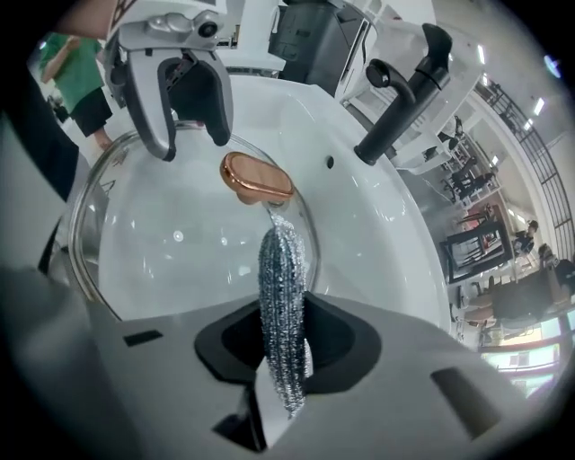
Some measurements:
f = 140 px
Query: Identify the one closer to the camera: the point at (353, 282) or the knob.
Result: The knob
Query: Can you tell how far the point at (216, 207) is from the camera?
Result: Approximately 22.9 cm
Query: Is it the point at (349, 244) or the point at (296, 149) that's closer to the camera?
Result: The point at (349, 244)
